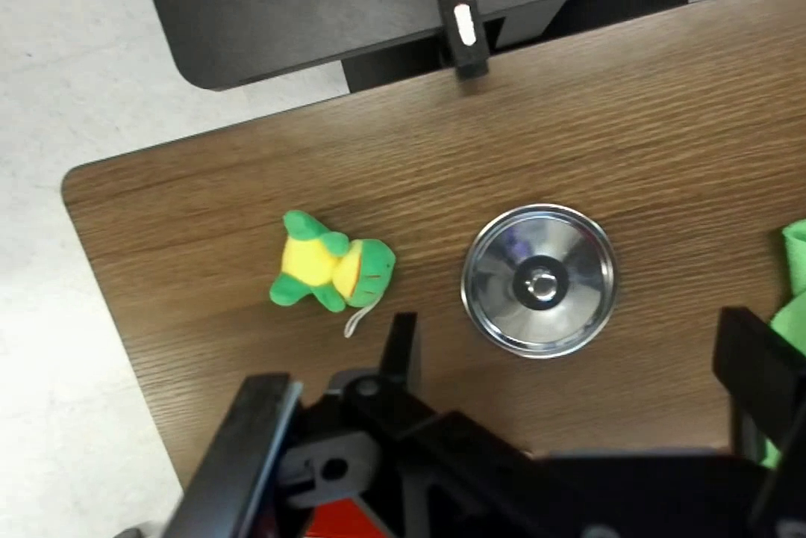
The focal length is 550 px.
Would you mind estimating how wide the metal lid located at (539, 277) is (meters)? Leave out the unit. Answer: 0.093
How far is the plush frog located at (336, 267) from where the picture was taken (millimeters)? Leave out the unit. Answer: 297
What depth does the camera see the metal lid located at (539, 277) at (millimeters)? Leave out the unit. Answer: 329
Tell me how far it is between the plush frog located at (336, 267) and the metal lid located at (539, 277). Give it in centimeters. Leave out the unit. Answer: 11.8
